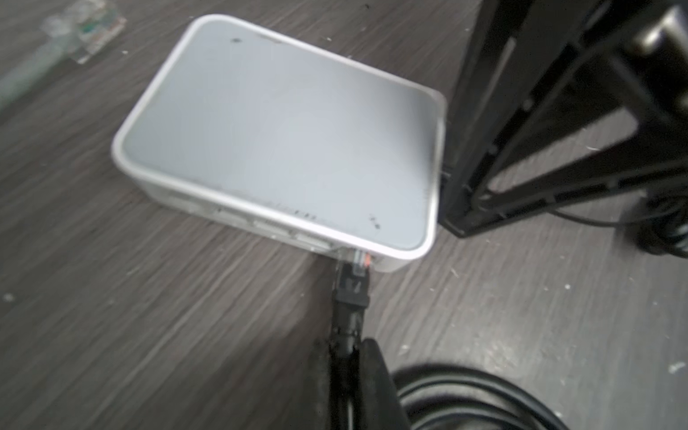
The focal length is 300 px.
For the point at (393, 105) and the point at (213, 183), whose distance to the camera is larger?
The point at (393, 105)
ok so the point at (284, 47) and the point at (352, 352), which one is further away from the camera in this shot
The point at (284, 47)
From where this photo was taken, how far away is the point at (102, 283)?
0.098 m
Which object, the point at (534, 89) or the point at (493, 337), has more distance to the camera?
The point at (493, 337)
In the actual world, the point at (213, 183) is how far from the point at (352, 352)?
0.063 m
